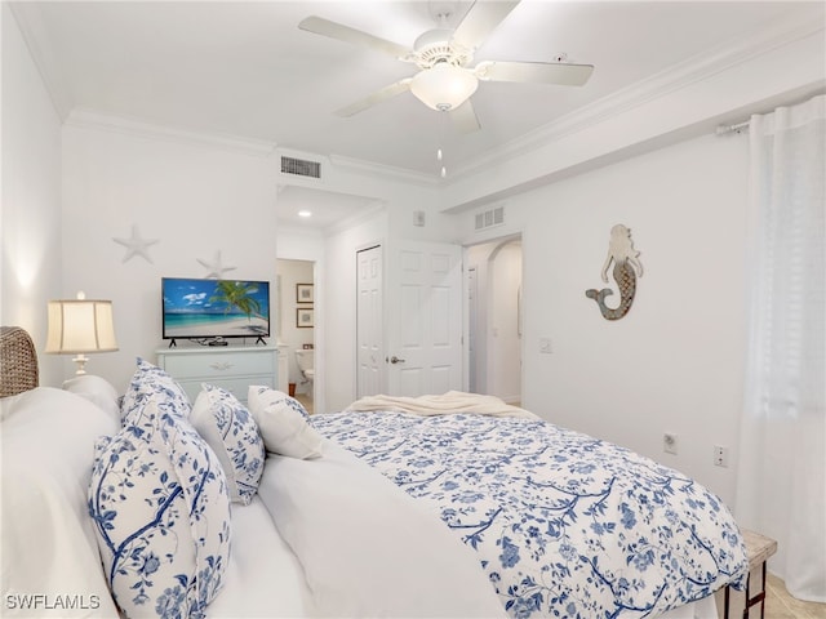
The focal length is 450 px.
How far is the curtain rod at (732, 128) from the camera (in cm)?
260.2
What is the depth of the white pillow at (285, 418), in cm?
161.3
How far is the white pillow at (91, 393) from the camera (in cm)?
168.3
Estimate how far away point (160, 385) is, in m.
1.516
